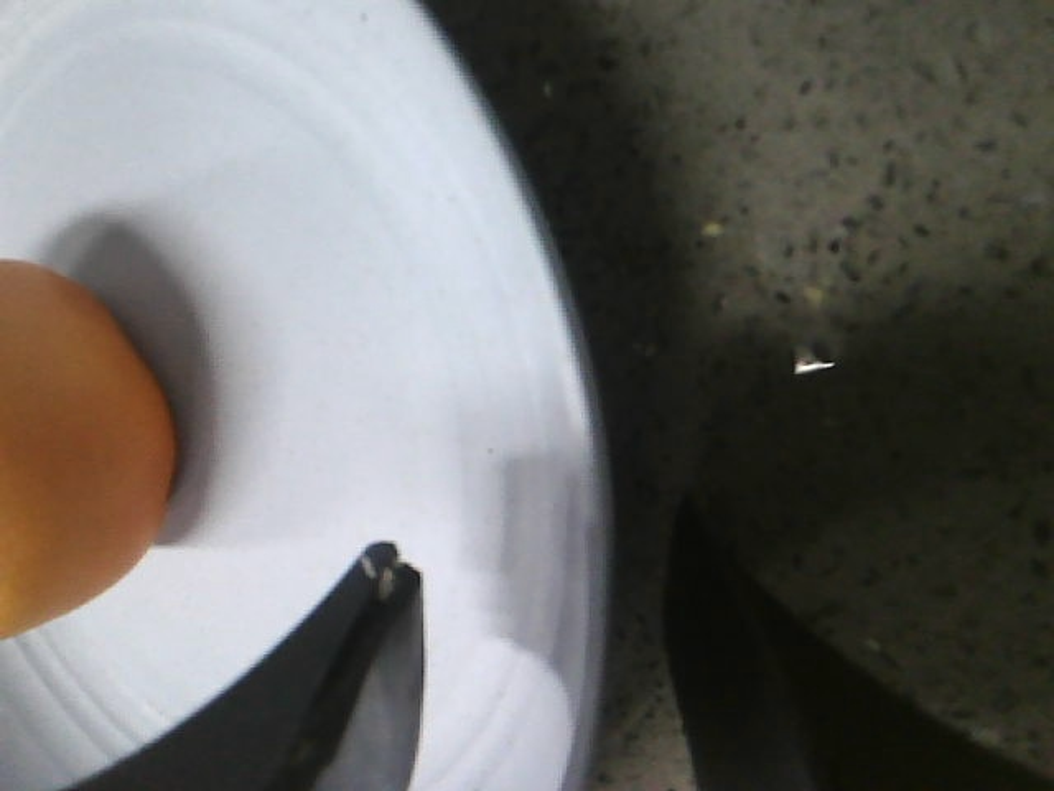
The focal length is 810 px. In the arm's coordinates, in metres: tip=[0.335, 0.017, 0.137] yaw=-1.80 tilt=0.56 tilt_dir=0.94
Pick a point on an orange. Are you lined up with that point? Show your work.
Orange: pixel (66, 447)
Where the gripper would land: (590, 562)
Gap right in the image ≈ -0.086 m
Gap up in the image ≈ 0.017 m
Image right, in the arm's axes = (cos(yaw), sin(yaw)) = (cos(-1.80), sin(-1.80)) = (-0.227, -0.974)
Image up, in the arm's axes = (-sin(yaw), cos(yaw)) = (0.974, -0.227)
Move = gap right · image right + gap up · image up = -0.086 · (-0.227, -0.974) + 0.017 · (0.974, -0.227) = (0.036, 0.080) m
New position = tip + move = (0.335, 0.017) + (0.036, 0.080) = (0.371, 0.097) m
Length of the move = √(0.036² + 0.080²) = 0.088 m
Lined up (within 0.02 m)? 0.088 ≥ 0.02, so no
